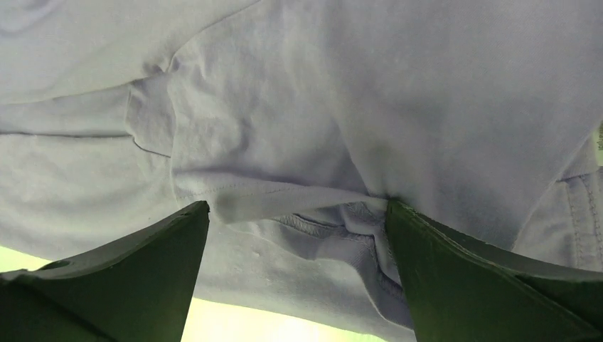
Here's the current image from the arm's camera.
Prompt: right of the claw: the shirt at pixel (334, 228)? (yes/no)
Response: yes

